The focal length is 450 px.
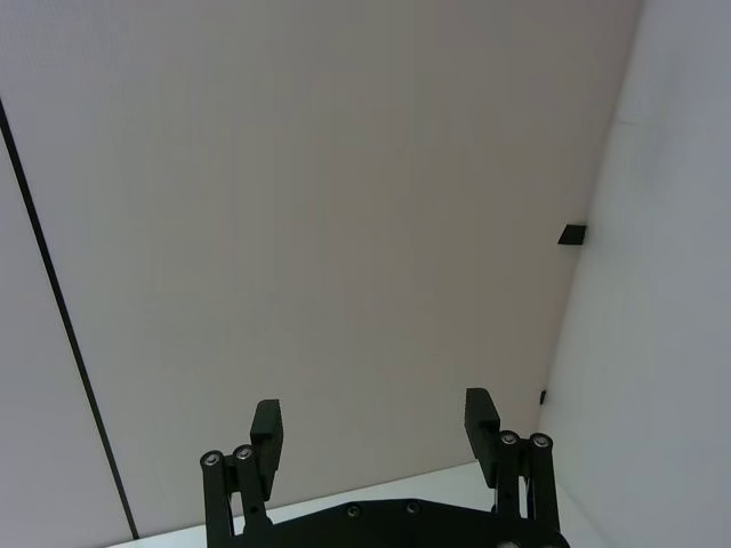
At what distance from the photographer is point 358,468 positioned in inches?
16.87

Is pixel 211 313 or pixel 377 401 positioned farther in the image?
pixel 377 401

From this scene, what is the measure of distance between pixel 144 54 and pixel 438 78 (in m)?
0.174

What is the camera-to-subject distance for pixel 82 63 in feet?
0.783

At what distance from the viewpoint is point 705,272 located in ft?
0.932

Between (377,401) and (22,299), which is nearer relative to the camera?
(22,299)

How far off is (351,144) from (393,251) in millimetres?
85

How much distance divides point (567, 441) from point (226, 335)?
13.42 inches

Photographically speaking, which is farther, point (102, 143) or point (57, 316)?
point (57, 316)

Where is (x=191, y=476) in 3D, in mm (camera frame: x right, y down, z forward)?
(-146, 173, 382)

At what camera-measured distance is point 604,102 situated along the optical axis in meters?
0.328

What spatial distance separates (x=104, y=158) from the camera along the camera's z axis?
0.855ft

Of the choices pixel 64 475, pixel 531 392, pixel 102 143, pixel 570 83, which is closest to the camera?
pixel 102 143

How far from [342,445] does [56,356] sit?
239 mm

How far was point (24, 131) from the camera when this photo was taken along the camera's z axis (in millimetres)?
246

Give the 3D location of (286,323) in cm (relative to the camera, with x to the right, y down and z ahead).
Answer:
(-5.7, 3.7, 33.9)

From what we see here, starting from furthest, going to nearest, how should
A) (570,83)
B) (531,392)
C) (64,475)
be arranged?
(531,392)
(64,475)
(570,83)

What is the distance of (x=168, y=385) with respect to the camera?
1.105 ft

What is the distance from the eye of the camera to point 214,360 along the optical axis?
1.104 ft

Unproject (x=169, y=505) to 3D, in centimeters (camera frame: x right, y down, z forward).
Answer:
(-16.9, 20.2, 39.1)

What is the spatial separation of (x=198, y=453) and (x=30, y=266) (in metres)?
0.194

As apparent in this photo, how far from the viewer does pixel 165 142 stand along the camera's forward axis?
265mm

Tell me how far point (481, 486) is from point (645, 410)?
183mm
